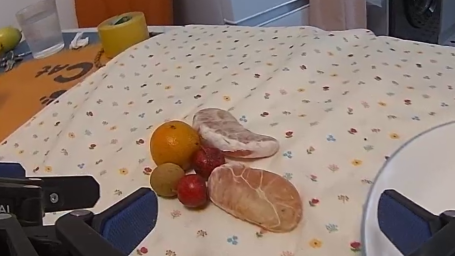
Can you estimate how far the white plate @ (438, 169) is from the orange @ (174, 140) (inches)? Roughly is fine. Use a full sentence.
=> Going straight from the orange @ (174, 140) to the white plate @ (438, 169) covers 8 inches.
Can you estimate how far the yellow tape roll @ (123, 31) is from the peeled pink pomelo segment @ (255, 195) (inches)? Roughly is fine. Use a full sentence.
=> Going straight from the peeled pink pomelo segment @ (255, 195) to the yellow tape roll @ (123, 31) covers 15 inches.
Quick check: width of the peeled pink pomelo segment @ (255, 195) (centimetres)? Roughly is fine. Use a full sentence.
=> The peeled pink pomelo segment @ (255, 195) has a width of 4 centimetres.
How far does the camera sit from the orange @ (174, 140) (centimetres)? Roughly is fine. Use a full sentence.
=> The camera sees the orange @ (174, 140) at a depth of 27 centimetres.
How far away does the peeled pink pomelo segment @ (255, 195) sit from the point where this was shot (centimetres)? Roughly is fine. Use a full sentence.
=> Looking through the camera, the peeled pink pomelo segment @ (255, 195) is about 23 centimetres away.
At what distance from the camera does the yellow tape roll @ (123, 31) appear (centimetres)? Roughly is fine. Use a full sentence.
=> The yellow tape roll @ (123, 31) lies at roughly 50 centimetres from the camera.
